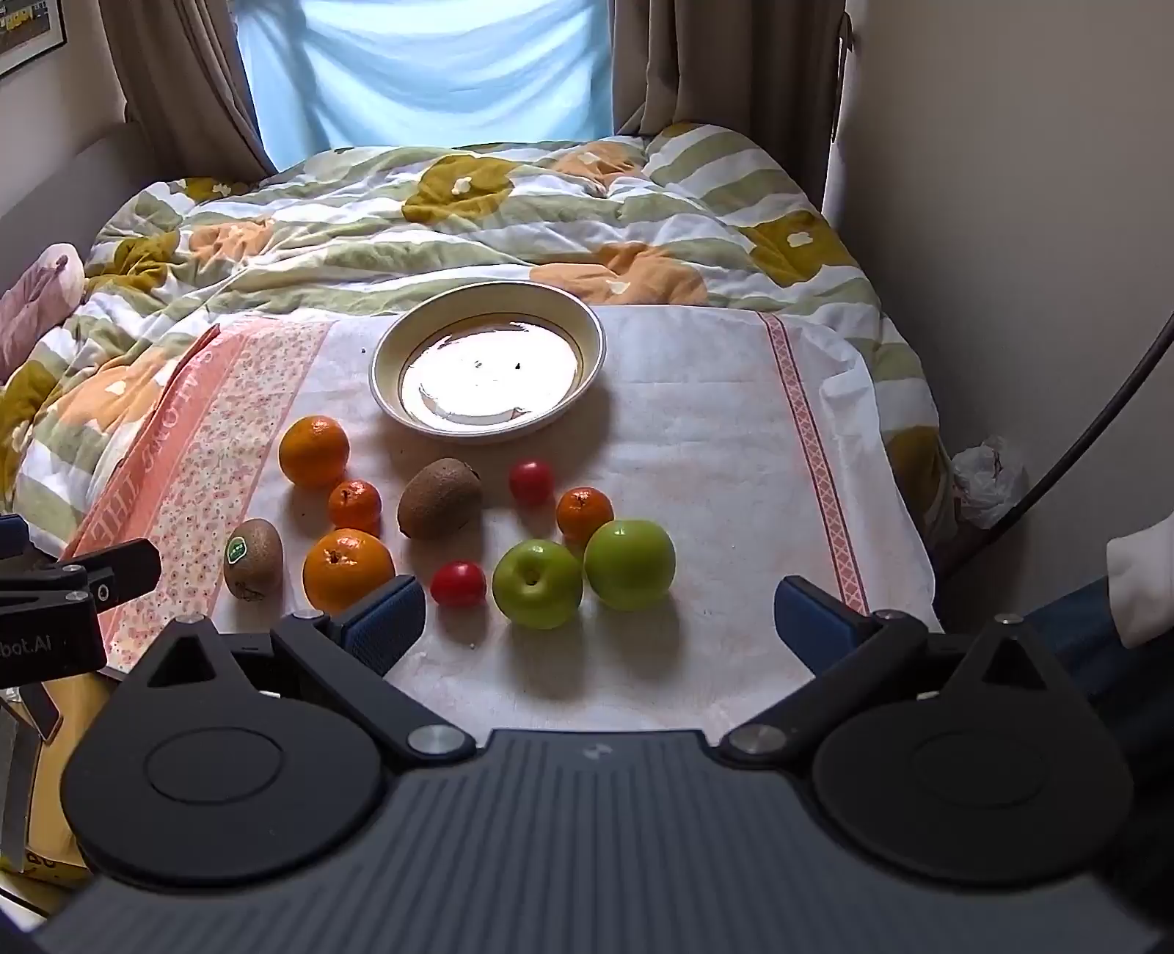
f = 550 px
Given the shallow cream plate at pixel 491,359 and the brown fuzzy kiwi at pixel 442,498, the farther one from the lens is the shallow cream plate.
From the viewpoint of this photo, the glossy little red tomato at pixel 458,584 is 12.7 inches away.
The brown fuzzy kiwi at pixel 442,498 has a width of 2.5 inches.
